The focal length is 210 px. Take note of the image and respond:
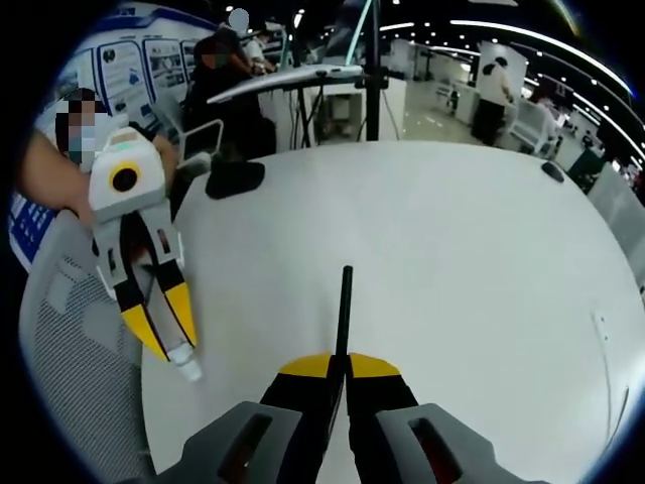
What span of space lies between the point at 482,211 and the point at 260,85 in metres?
0.39

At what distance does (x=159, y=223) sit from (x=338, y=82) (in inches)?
13.96

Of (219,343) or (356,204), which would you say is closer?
(219,343)

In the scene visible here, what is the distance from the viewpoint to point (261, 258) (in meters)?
0.21

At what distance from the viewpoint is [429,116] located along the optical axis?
2.88 meters

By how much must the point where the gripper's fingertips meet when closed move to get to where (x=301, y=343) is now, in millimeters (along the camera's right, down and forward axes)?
(-28, 11, 30)

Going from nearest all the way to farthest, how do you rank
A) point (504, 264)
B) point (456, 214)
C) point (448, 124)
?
point (504, 264)
point (456, 214)
point (448, 124)

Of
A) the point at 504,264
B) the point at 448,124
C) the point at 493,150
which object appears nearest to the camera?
the point at 504,264

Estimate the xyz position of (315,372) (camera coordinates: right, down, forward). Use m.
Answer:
(-0.007, 0.050, 0.078)

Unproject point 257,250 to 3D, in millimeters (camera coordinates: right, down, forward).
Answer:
(-79, 0, 216)

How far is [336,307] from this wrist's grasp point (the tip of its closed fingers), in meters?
0.05

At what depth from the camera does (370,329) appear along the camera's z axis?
6.31 inches

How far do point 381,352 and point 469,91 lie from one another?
413.8 cm

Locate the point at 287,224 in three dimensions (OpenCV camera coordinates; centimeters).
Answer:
(-5.0, -3.0, 23.8)

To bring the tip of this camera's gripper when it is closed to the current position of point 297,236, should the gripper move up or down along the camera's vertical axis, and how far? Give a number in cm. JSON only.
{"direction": "up", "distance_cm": 7.7}

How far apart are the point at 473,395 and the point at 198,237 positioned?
0.34 meters

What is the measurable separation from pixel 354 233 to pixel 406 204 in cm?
8.6

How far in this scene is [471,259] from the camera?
0.20 m

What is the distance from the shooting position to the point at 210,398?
0.12 m

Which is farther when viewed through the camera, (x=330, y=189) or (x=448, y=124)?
(x=448, y=124)

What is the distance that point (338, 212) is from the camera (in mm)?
246

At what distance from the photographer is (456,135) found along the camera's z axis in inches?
93.17

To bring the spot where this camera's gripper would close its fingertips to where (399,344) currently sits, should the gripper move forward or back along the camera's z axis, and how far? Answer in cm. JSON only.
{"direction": "forward", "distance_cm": 2.5}

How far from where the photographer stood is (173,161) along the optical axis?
53.5 centimetres

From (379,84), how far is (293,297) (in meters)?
0.48

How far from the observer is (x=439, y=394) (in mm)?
120

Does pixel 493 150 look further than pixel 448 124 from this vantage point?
No
